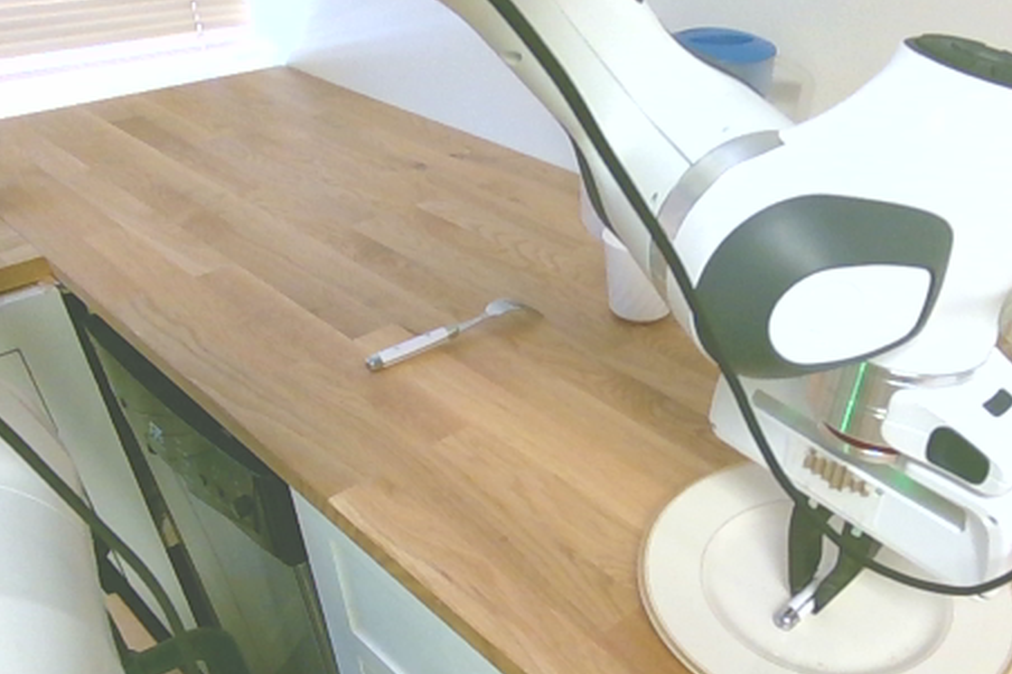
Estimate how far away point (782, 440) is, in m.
0.522
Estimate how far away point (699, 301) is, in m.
0.353
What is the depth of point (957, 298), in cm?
38.7
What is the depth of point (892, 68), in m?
0.352
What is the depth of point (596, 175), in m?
0.422
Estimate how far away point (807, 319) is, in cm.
34.7
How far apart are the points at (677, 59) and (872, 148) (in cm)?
11.1
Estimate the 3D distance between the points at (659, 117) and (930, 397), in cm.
18.0
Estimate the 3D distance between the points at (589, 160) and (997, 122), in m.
0.177
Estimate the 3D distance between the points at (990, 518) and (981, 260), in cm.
13.2
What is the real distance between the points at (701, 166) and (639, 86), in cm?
6.4
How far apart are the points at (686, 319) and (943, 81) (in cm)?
13.2
